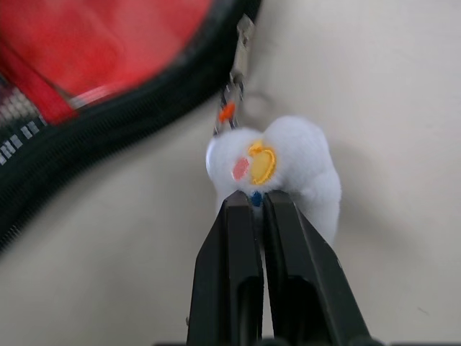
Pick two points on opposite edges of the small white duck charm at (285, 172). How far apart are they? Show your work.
Real span ≈ 5.0 cm
Edge pixels: (206, 150), (340, 188)
Span in the image = sqrt((340 - 206)^2 + (188 - 150)^2) = 139 px
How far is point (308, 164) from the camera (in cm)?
9.1
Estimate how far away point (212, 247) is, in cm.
7.0
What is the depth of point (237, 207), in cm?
7.8
